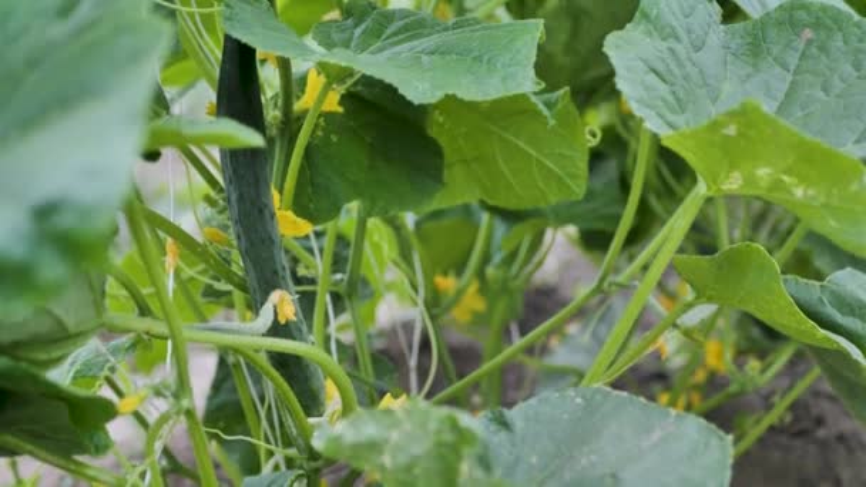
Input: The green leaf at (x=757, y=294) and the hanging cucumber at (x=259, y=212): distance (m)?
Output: About 0.343 m.
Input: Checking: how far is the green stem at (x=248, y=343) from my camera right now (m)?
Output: 1.003 m or so.
